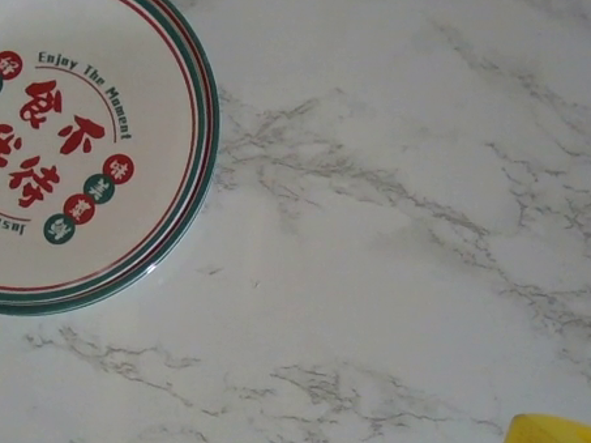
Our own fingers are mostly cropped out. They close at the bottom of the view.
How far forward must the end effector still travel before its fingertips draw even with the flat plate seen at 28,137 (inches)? 8 in
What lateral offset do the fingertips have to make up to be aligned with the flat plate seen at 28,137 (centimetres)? 12 cm to the left
